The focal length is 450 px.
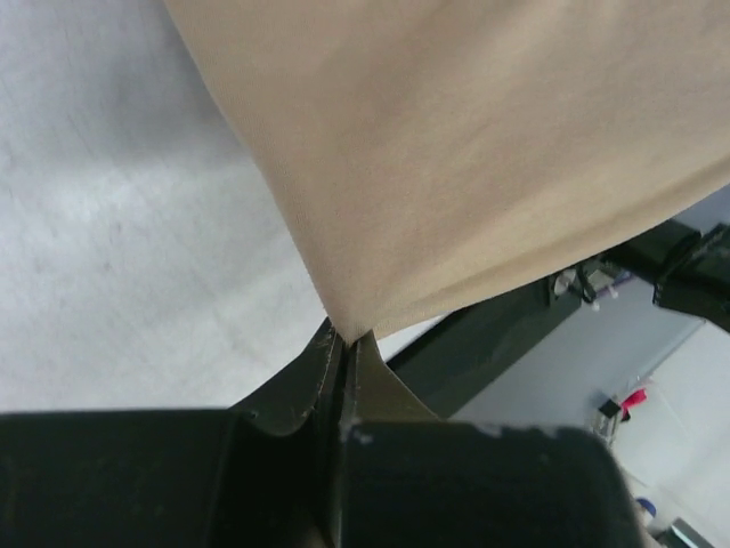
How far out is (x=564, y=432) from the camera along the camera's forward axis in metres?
0.032

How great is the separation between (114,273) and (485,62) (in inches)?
7.60

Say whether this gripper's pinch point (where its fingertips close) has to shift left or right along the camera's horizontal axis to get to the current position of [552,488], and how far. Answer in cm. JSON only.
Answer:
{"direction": "right", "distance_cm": 1.8}

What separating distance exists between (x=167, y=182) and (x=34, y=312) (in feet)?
0.266

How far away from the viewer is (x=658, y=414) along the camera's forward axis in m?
1.934

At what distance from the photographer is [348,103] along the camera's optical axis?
18.8 centimetres

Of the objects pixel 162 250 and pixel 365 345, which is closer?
pixel 365 345

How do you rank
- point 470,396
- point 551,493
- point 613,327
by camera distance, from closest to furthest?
point 551,493, point 470,396, point 613,327

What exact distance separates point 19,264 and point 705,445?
2382 mm

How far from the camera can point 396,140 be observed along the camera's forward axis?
0.193m

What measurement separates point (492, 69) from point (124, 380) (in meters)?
0.240

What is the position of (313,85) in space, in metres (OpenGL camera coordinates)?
(-0.020, 0.079, -0.183)

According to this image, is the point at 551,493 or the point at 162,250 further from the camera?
the point at 162,250

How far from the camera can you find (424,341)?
378 mm

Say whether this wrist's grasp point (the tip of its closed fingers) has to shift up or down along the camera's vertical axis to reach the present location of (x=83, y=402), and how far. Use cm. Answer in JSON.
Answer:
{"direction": "down", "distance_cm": 4.7}

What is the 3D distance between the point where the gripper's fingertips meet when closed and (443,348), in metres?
0.262

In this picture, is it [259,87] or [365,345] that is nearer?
[365,345]

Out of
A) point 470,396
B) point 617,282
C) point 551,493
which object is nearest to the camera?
point 551,493

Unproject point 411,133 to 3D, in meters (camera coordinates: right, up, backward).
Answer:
(0.021, 0.063, -0.194)

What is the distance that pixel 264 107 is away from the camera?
0.586ft

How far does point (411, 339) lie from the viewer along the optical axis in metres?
0.363

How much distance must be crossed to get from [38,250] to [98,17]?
9.3 cm

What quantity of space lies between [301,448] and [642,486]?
2349mm

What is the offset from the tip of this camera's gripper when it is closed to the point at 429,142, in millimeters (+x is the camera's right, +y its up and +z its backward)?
(34, 76, -45)

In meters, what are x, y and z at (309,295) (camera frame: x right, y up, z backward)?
(-0.032, -0.010, -0.275)

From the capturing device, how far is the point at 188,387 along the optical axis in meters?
0.263

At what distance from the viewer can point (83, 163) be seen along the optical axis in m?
0.174
